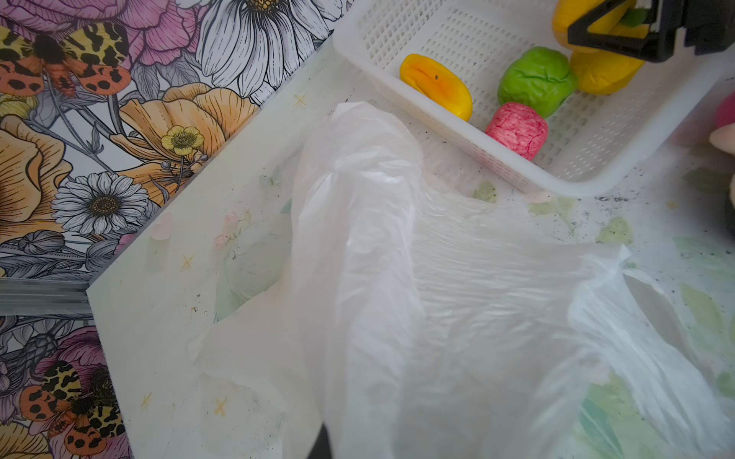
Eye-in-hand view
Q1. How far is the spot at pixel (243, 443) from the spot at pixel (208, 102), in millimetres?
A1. 492 mm

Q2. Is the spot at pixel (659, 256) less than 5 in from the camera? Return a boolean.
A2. False

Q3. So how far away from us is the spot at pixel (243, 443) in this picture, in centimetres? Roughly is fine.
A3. 34 cm

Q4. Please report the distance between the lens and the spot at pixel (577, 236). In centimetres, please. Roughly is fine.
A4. 30 cm

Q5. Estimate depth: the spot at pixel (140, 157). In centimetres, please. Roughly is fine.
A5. 44 cm

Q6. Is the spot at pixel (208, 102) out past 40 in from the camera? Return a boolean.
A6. False

